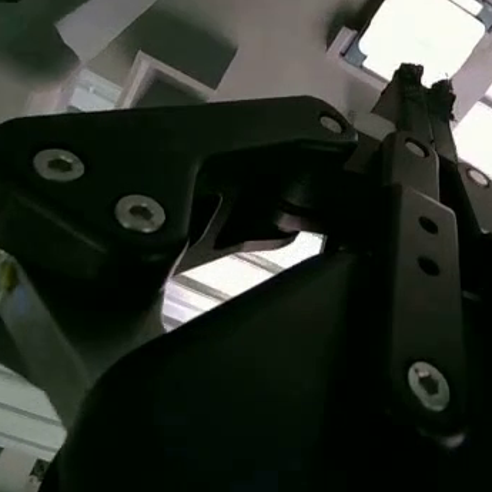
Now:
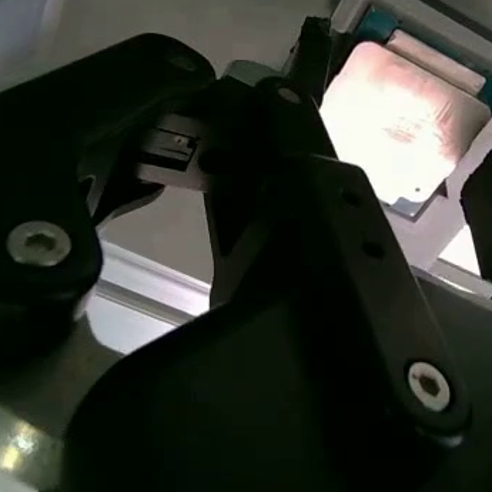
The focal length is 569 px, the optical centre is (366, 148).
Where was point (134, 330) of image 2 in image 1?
hidden
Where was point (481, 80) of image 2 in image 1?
[479, 6]
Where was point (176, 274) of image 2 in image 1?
hidden
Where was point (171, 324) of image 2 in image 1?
hidden
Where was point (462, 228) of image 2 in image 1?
[461, 122]
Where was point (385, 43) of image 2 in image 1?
out of view
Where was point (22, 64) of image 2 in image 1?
out of view
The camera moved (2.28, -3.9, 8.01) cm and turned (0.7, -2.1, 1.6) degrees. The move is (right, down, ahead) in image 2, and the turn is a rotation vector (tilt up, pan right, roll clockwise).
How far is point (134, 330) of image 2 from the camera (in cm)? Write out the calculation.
Same point in image 1: hidden, so can't triangulate
Estimated depth ≈ 24.0 cm
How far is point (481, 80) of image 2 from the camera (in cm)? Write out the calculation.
Same point in image 1: (479, 6)
Lens distortion: small
With the camera's turn undone = (479, 6) rotated by (-0.7, 2.1, -1.6) degrees = (497, 9)
Parallax in y = 9 - 80 = -71 px
Pixels from centre = 9 - 148 = -139 px
Depth = (focal length * move down - pixels from centre * move ahead) / parallax = (569 * (-3.9) - (-139) * 8.01) / (-71) = (-2219.1 - (-1113.39)) / (-71) = -1105.71 / (-71) = 15.6 cm
